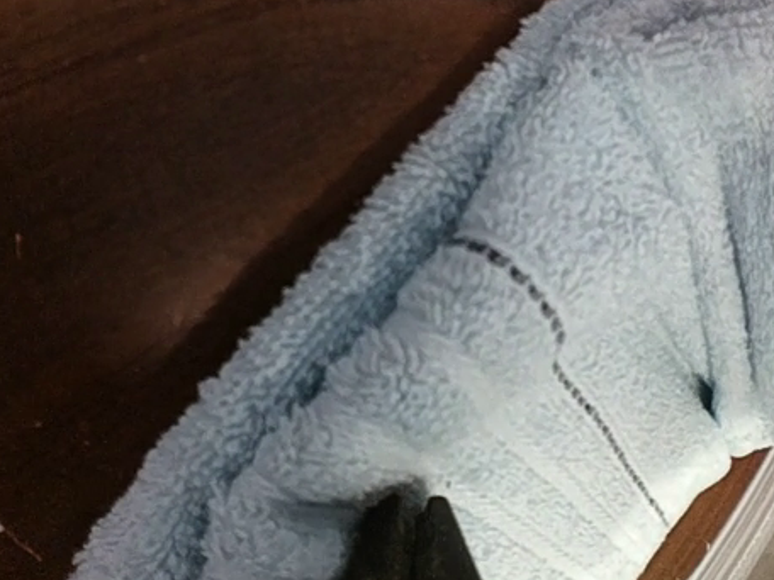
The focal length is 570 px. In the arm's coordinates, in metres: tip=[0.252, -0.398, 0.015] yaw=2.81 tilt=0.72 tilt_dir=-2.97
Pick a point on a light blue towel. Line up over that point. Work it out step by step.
Light blue towel: pixel (666, 217)
Spot straight below the gripper: (390, 505)
Gap right in the image ~ 0.042 m
Gap up in the image ~ 0.054 m
Image right, in the arm's axes = (cos(yaw), sin(yaw)) = (cos(2.81), sin(2.81)) = (-0.946, 0.326)
Image up, in the arm's axes = (-sin(yaw), cos(yaw)) = (-0.326, -0.946)
Move = gap right * image right + gap up * image up = 0.042 * (-0.946, 0.326) + 0.054 * (-0.326, -0.946) = (-0.057, -0.037) m
Target = tip + move = (0.252, -0.398) + (-0.057, -0.037) = (0.195, -0.435) m
Distance to move = sqrt((-0.057)**2 + (-0.037)**2) = 0.068 m
Lined up already (within 0.02 m)? 0.068 >= 0.02, so no
